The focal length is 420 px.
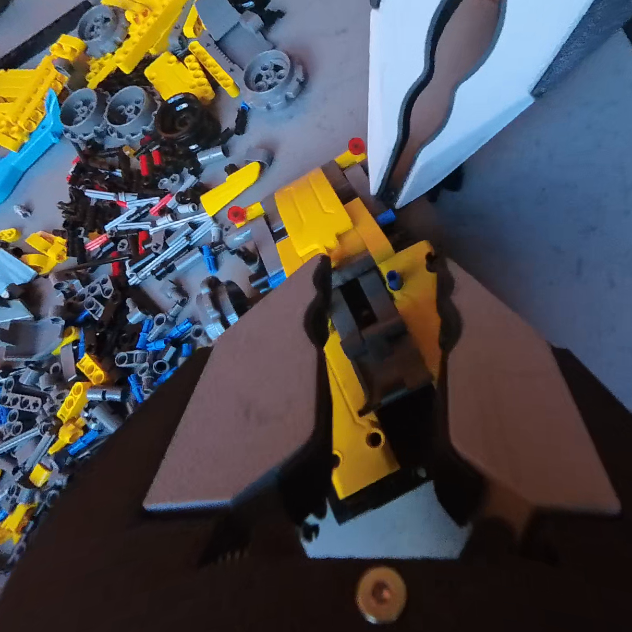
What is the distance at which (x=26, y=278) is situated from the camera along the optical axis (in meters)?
0.288

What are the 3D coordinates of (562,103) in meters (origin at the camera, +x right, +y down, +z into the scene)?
(0.121, -0.103, 0.181)

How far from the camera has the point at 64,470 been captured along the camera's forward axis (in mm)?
232

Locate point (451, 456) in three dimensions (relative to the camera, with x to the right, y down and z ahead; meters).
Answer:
(0.024, 0.023, 0.069)

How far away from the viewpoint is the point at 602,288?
15.6 centimetres

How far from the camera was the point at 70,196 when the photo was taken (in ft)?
0.948

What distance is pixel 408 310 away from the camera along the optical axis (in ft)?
0.499

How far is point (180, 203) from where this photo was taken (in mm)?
258

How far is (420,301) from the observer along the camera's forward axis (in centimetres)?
15.2

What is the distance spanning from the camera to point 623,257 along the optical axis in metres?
0.154

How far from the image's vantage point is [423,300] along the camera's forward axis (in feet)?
0.500

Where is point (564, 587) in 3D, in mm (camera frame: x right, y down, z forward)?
(30, 33, 47)
